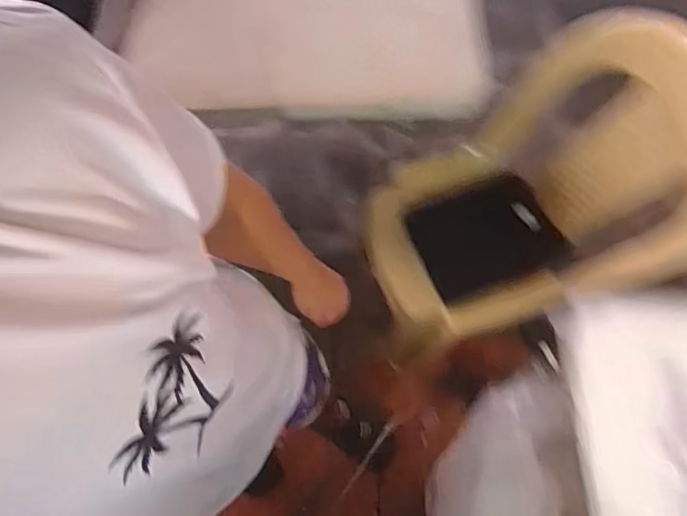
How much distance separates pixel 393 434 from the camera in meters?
1.28

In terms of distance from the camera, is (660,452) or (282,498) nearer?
(660,452)

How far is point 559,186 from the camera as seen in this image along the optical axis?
103.2 cm

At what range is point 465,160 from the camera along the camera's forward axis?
3.650ft

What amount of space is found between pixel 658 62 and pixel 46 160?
37.27 inches

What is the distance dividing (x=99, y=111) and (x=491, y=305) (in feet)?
3.04

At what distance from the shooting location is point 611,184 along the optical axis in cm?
92.3

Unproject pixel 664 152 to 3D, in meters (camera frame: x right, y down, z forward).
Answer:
(0.531, -0.176, 0.836)

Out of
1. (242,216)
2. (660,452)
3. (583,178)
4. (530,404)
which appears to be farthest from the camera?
(583,178)

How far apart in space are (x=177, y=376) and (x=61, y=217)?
0.10 meters

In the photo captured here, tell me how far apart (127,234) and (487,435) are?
2.718 ft

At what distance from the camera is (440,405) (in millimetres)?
1332

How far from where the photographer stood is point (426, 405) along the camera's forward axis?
4.411 feet

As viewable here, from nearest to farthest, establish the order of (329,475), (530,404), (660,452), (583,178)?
(660,452) → (530,404) → (583,178) → (329,475)

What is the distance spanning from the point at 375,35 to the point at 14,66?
1.00 meters

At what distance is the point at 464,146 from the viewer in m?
1.10

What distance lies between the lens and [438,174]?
3.674 feet

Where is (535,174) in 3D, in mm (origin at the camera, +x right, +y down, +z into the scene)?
(409, -180, 1066)

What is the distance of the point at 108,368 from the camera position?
0.20 metres

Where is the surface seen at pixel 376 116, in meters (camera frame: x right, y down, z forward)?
(0.055, -0.237, 0.822)

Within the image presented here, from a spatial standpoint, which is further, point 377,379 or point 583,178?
point 377,379

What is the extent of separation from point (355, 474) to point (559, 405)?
0.64 metres

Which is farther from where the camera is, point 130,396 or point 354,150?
point 354,150
